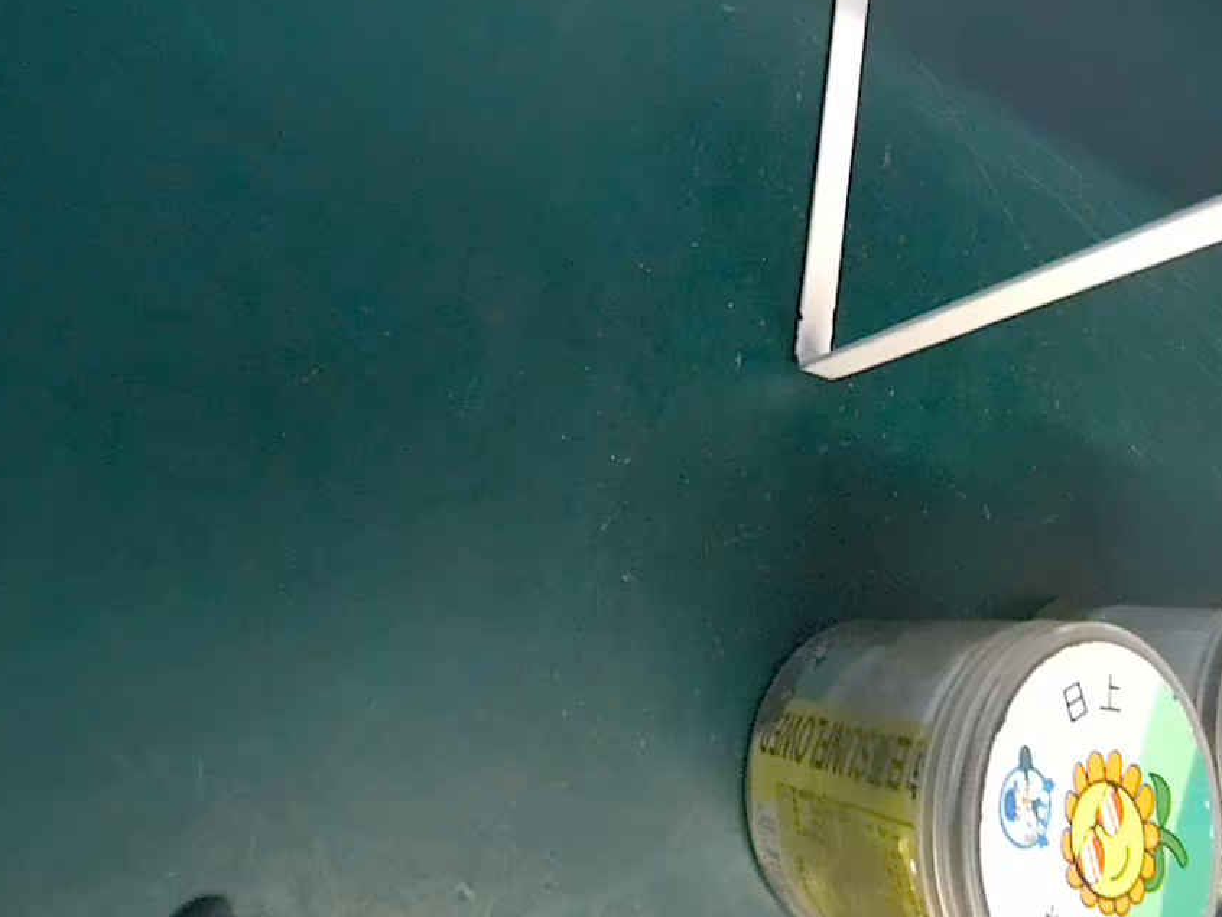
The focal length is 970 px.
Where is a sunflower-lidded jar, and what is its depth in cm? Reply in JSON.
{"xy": [982, 807], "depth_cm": 19.0}
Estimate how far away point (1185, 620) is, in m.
0.27
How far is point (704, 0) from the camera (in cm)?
29.1
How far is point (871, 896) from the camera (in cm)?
21.3
